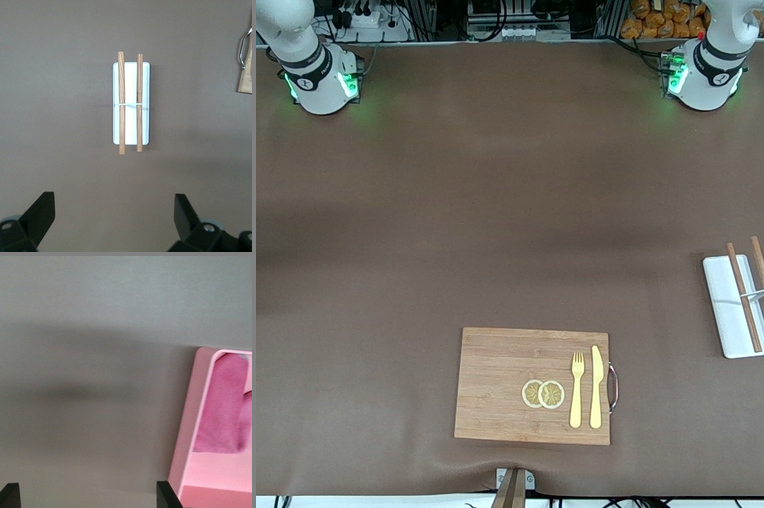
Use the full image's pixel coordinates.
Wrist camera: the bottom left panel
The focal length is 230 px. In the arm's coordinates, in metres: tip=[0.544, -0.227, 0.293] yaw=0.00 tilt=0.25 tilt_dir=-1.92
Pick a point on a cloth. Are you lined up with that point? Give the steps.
Cloth: pixel (227, 408)
Going straight down, the gripper lands at: (110, 378)
Error right in the picture ≈ 0.207 m
Error up in the picture ≈ -0.043 m
Picture right, in the arm's axes = (cos(yaw), sin(yaw)) = (cos(0.00), sin(0.00)) = (1.000, 0.000)
Picture up, in the arm's axes = (-sin(yaw), cos(yaw)) = (0.000, 1.000)
Move = error right * picture right + error up * picture up = 0.207 * (1.000, 0.000) + (-0.043) * (0.000, 1.000) = (0.207, -0.043) m
Target = tip + move = (0.544, -0.227) + (0.207, -0.043) = (0.751, -0.270) m
Distance to move = sqrt(0.207^2 + (-0.043)^2) = 0.211 m
Lined up (within 0.02 m)? 0.211 >= 0.02, so no
